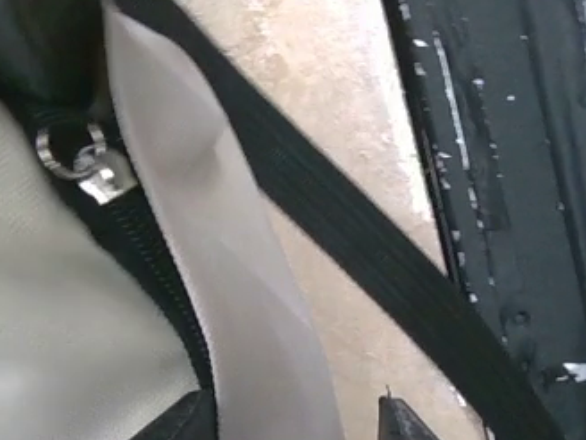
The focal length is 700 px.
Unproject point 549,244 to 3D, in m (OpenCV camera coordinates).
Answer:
(0.090, 0.008, 0.240)

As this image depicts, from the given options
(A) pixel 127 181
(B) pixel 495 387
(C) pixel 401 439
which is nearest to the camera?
(C) pixel 401 439

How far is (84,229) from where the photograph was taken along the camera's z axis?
0.14 meters

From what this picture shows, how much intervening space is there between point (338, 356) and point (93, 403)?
11.7 centimetres

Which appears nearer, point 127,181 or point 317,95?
point 127,181

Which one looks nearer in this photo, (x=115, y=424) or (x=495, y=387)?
(x=115, y=424)

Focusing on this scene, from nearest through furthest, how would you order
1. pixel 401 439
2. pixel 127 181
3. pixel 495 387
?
pixel 401 439
pixel 127 181
pixel 495 387

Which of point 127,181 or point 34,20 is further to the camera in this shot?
point 127,181

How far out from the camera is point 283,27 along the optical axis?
249 mm

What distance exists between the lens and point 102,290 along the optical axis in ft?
0.48

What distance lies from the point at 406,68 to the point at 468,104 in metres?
0.03

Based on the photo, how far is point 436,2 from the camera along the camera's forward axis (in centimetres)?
24.5

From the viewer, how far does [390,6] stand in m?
0.25

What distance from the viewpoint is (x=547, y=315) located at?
239 millimetres

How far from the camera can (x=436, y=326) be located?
0.24 m

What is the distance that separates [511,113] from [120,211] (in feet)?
0.50

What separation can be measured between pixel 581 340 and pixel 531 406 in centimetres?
2.9

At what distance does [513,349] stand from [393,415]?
12.9 cm

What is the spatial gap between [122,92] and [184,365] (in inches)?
2.30

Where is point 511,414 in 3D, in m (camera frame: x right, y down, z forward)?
(0.078, 0.069, 0.239)

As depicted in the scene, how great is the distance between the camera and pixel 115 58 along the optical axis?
0.14 metres

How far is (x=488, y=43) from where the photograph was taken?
24.3 cm

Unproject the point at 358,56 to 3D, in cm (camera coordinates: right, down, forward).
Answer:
(2.3, -5.6, 24.8)
